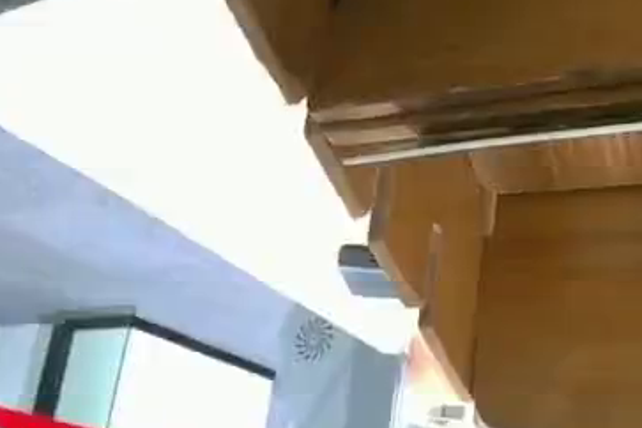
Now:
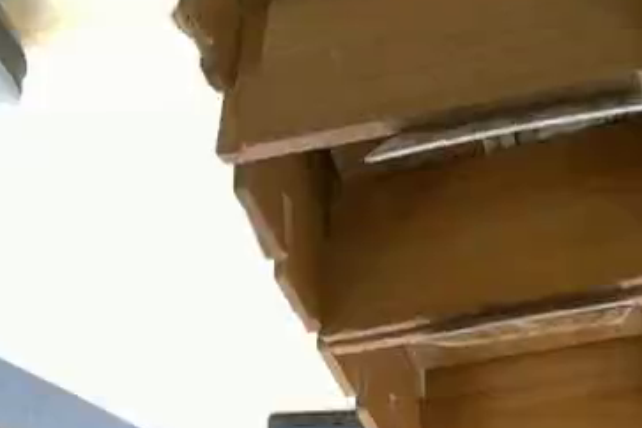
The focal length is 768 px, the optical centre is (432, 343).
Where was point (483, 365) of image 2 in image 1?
[589, 194]
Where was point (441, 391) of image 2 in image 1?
[516, 229]
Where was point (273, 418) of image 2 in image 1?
[345, 249]
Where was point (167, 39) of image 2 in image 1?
out of view
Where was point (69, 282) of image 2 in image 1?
[94, 55]
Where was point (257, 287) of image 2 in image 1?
hidden
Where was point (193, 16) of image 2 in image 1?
out of view
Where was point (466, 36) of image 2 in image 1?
out of view
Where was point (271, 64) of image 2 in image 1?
out of view
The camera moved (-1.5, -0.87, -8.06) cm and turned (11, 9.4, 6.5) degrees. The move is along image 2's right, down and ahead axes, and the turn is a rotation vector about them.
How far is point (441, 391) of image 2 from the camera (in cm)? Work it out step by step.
Same point in image 1: (516, 229)
Lens distortion: small
Corrected for the turn = (516, 229) rotated by (-11, -9.4, -6.5) degrees = (384, 376)
Disparity in x = 384 - 441 = -57 px
Pixels from centre = 384 - 432 = -48 px
Depth = (focal length * move right - pixels from centre * move ahead) / disparity = (768 * (-1.5) - (-48) * (-8.06)) / (-57) = (-1152 - 386.88) / (-57) = -1538.88 / (-57) = 27.0 cm
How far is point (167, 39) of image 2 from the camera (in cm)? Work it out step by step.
Same point in image 1: out of view, so can't triangulate
Depth ≈ 24.3 cm
